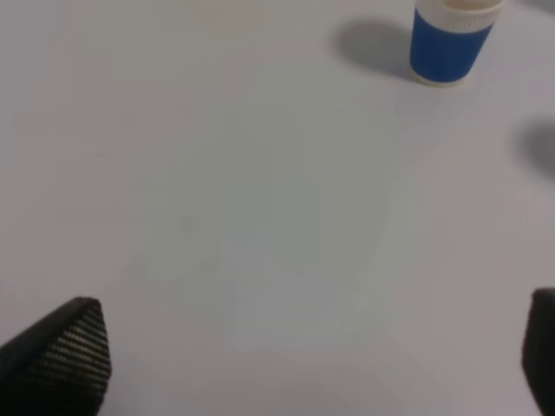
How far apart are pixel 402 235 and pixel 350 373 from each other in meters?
0.11

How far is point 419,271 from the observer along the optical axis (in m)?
0.35

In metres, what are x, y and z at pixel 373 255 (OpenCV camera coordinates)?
(0.065, 0.034, 0.357)

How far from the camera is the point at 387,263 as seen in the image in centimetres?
35.3

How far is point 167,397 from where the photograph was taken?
0.972 ft

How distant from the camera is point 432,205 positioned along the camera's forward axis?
0.39 meters

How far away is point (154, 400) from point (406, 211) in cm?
21.0

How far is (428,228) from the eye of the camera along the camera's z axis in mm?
372

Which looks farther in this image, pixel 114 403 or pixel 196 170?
pixel 196 170

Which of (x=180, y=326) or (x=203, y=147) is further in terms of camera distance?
(x=203, y=147)

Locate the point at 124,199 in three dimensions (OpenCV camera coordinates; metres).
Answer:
(-0.112, -0.004, 0.389)

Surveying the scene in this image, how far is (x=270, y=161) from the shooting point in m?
0.41

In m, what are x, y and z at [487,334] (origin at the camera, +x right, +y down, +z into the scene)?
(0.127, 0.078, 0.321)

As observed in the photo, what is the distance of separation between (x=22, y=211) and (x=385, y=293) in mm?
260

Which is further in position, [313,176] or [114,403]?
[313,176]

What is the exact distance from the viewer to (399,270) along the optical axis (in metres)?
0.35

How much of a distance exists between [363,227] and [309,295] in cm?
6.8

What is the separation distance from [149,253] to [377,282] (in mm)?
153

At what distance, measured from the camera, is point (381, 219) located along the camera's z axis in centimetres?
37.6

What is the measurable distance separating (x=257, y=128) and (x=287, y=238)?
0.373 feet

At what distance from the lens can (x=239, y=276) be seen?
1.137ft
